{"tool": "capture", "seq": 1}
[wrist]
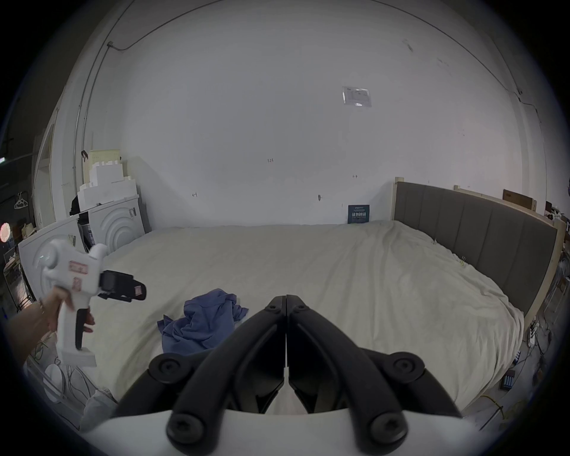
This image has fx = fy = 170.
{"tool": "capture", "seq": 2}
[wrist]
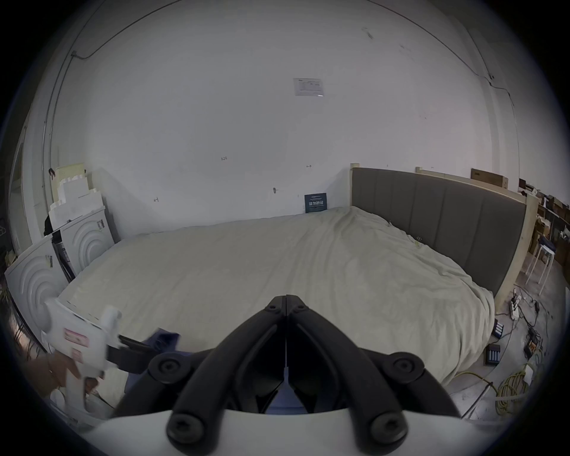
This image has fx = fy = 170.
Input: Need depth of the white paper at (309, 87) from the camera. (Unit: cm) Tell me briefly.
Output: I'd estimate 97.7 centimetres.
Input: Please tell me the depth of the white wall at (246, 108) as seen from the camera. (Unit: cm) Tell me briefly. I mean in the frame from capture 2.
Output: Maybe 99.4 centimetres.
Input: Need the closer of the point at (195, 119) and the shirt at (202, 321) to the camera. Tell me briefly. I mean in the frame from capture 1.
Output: It looks like the shirt at (202, 321) is nearer.
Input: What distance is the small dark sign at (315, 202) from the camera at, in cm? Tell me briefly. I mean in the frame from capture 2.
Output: Somewhere near 129.7 centimetres.
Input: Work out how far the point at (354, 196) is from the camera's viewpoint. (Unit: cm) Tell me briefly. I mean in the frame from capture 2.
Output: It's 115.3 centimetres away.
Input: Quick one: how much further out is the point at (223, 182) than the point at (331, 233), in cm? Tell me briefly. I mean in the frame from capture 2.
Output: The point at (223, 182) sits 37.9 centimetres further back.
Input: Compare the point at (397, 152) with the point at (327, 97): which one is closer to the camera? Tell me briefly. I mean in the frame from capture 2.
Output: The point at (327, 97) is the nearer one.
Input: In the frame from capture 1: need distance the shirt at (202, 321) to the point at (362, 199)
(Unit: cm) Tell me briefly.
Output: Around 123.7 centimetres, point to point.
